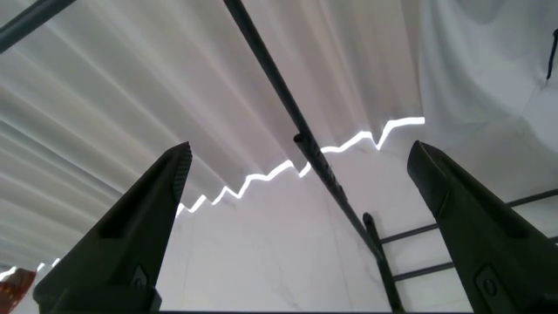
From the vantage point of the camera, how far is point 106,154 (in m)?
1.233

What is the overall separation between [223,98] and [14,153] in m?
0.900

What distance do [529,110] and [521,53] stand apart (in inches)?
5.06

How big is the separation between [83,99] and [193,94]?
0.404m

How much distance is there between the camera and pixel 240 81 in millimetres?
1118

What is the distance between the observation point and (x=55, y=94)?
101.8 centimetres

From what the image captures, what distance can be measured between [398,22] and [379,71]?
19.3 centimetres

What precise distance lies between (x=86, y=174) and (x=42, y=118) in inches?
12.73

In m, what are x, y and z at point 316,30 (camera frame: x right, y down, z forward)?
(0.150, -0.465, 1.019)

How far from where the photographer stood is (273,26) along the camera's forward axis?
992 mm

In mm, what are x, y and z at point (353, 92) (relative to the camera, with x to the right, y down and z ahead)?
(332, -282, 1200)

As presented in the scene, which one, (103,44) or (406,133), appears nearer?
(103,44)

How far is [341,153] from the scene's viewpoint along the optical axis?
57.01 inches

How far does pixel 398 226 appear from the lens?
1087 mm

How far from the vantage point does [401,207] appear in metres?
1.128

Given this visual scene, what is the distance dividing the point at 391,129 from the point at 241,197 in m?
0.846

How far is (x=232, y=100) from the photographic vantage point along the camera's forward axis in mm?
1178

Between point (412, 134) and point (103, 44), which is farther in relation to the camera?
point (412, 134)

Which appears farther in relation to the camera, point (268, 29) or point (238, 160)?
point (238, 160)

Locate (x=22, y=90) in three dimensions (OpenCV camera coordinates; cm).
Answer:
(-90.0, -24.2, 99.4)

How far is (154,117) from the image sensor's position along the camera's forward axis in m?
1.156
